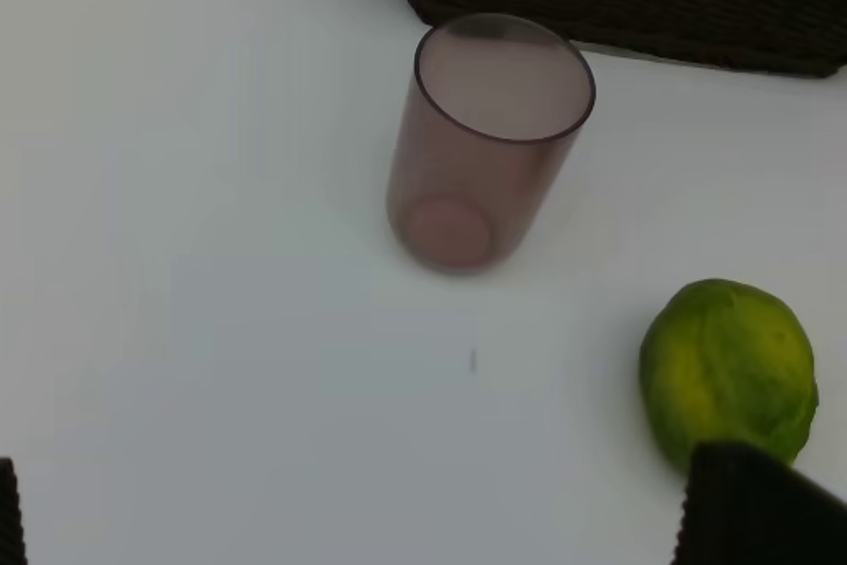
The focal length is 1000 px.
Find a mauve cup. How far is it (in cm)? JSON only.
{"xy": [484, 144], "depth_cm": 35.5}
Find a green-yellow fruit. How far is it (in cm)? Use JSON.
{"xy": [728, 370], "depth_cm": 36.0}
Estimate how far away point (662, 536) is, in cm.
37.5
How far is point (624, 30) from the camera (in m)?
0.513
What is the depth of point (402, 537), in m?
0.363
